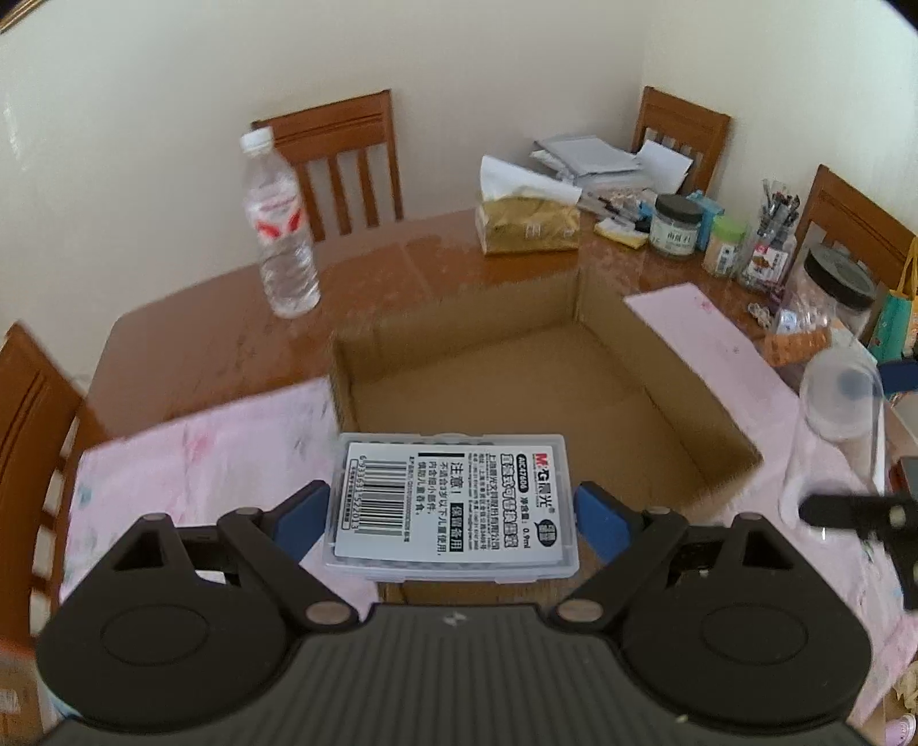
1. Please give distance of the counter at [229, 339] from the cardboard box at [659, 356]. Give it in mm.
460
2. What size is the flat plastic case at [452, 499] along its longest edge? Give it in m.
0.082
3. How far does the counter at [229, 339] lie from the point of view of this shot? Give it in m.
0.461
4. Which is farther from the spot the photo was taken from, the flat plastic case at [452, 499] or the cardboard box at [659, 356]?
cardboard box
